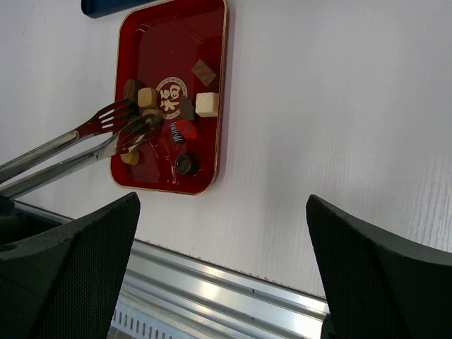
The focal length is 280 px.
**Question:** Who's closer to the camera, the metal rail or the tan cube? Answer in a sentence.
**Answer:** I'd say the metal rail.

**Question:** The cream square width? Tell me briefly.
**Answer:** Probably around 1.1 inches.

